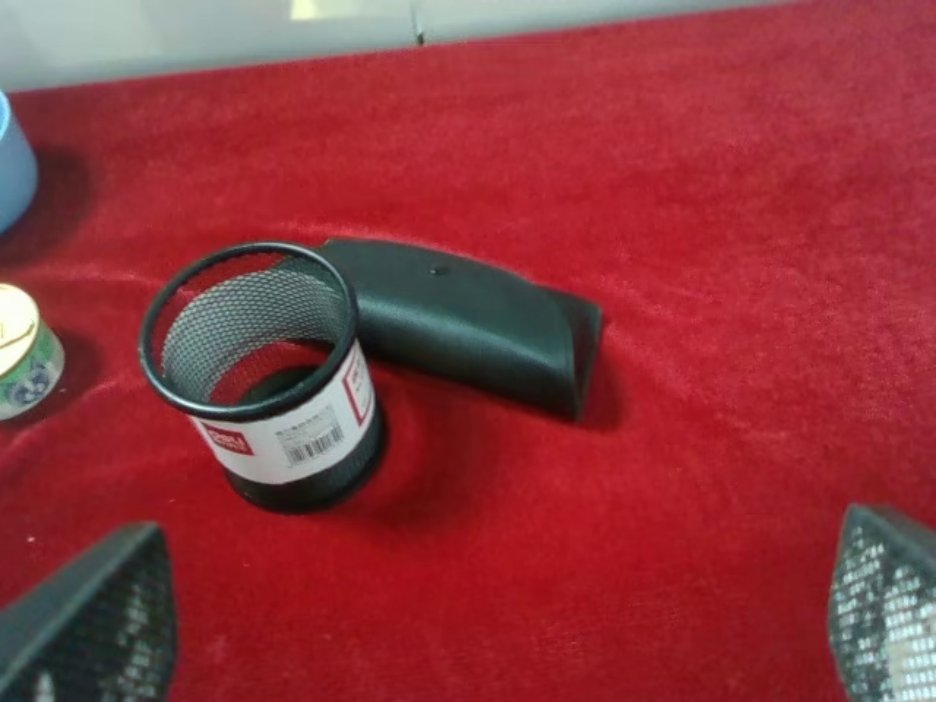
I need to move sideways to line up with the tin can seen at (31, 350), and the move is 0.210 m to the left.
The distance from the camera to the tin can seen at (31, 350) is 0.445 m.
